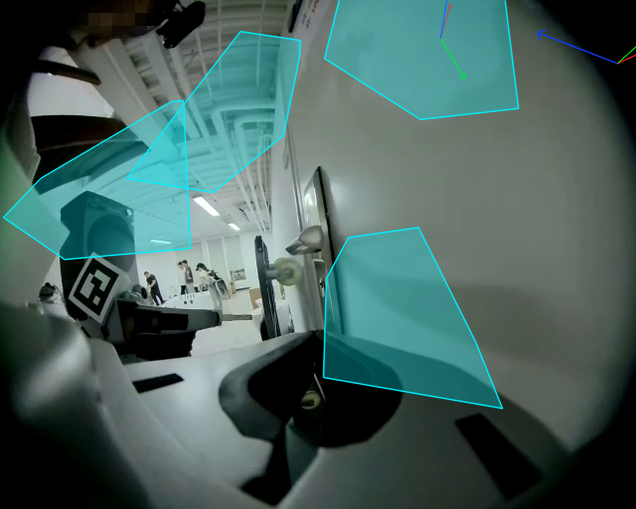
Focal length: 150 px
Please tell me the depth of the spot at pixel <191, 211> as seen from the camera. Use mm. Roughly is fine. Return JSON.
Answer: {"answer_mm": 2819}
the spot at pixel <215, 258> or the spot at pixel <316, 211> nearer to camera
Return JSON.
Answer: {"answer": "spot at pixel <316, 211>"}
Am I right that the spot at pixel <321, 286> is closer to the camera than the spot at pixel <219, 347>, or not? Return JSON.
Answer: {"answer": true}
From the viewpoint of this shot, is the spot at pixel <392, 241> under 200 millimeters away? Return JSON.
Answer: {"answer": true}
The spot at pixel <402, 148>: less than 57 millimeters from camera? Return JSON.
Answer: {"answer": false}
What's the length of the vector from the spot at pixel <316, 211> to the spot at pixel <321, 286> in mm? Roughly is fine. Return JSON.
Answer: {"answer_mm": 135}
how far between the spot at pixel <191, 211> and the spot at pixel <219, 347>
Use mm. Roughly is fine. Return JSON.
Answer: {"answer_mm": 3011}
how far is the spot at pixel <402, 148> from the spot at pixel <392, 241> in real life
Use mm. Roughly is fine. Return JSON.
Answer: {"answer_mm": 71}
